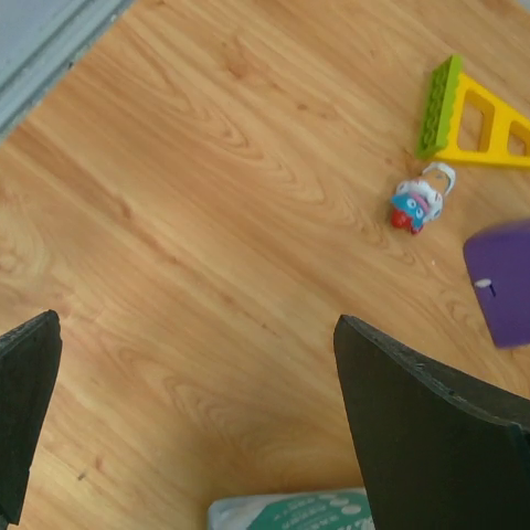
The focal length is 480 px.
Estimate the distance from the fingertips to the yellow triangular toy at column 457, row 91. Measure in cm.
roughly 43.7 cm
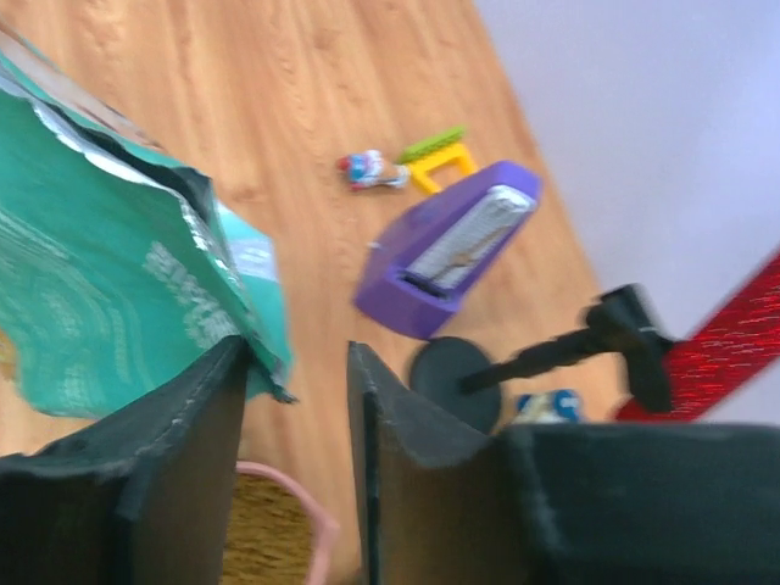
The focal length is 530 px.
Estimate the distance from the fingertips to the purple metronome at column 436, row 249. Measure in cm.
roughly 32.7 cm
